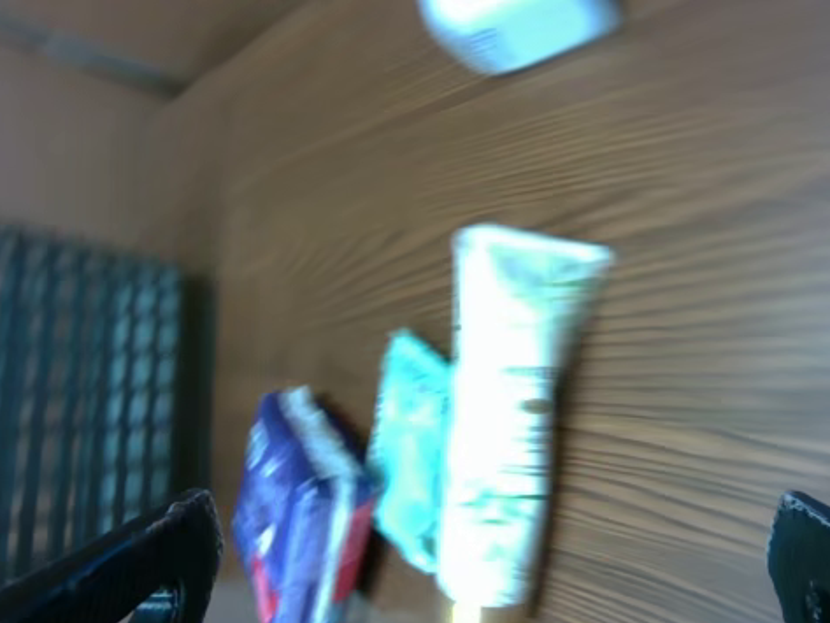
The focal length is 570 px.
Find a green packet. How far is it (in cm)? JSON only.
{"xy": [413, 402], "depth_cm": 34.9}
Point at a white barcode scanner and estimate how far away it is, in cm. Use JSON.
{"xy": [499, 34], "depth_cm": 33.0}
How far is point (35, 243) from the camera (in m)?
0.505
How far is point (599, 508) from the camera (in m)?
0.291
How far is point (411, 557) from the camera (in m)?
0.349
